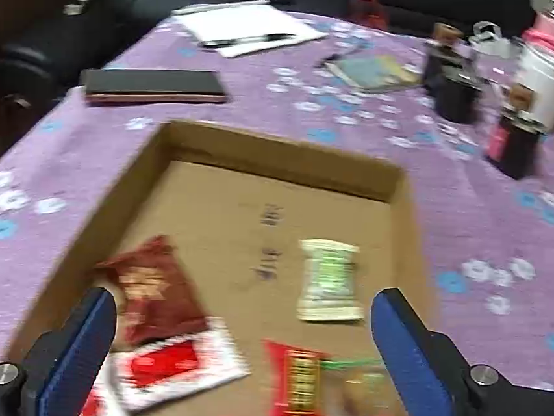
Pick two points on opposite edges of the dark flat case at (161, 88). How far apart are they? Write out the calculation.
Physical span ~ 15.7 cm
Endpoints: (82, 88), (225, 88)
Apparent span = 225 - 82 = 143 px
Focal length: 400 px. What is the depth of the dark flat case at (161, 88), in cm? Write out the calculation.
Depth = focal length * physical span / apparent span = 400 * 15.7 / 143 = 43.9 cm
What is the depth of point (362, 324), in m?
0.230
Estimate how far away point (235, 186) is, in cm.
32.2
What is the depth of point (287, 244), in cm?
27.7
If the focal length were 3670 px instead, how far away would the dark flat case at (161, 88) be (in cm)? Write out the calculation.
Depth = focal length * physical span / apparent span = 3670 * 15.7 / 143 = 402.9 cm
